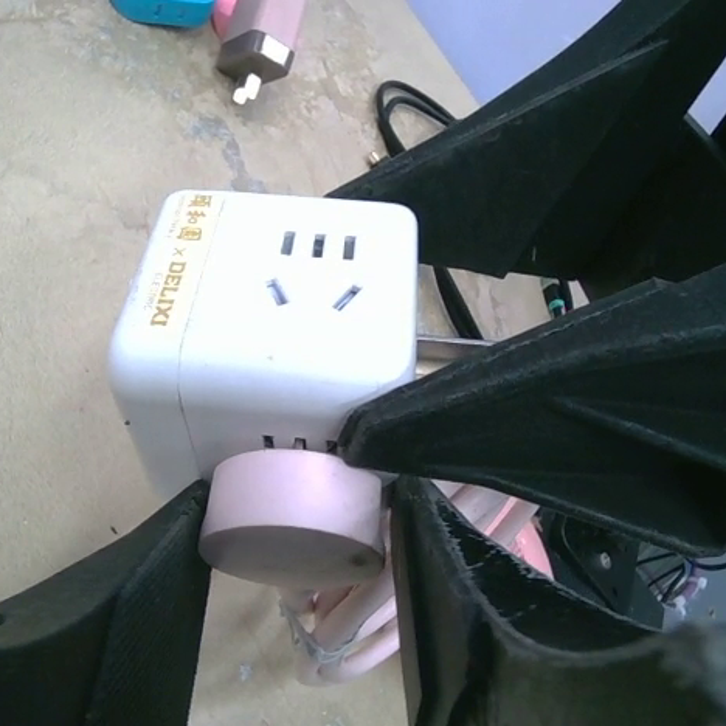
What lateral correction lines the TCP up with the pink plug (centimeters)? left: 0.2
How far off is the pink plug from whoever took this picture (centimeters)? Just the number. 11.6
